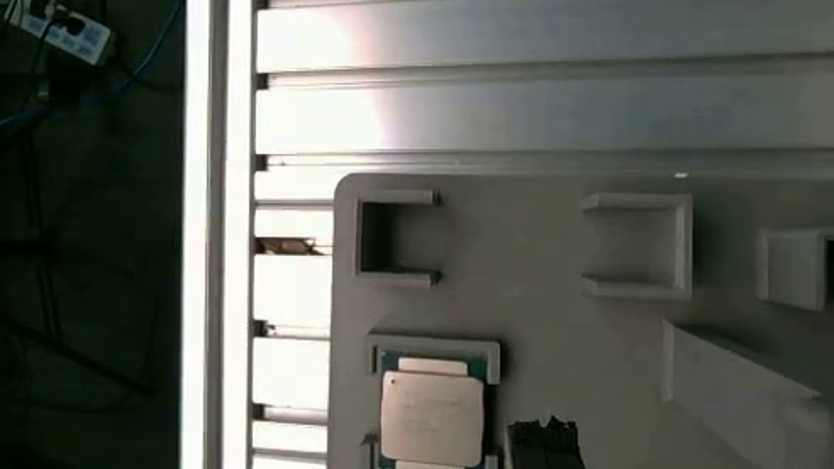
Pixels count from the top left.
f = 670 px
<question>In the actual world, the power strip at 73,34 is how far from the square silver-topped cpu at 431,412? A rough figure will do.</question>
<answer>120 centimeters.</answer>
<question>Looking at the square silver-topped cpu, how wide is it? A rough figure will do.</question>
<answer>4 centimeters.</answer>
<question>I want to know how far the square silver-topped cpu is from the camera. A rough figure will do.</question>
<answer>28 centimeters.</answer>
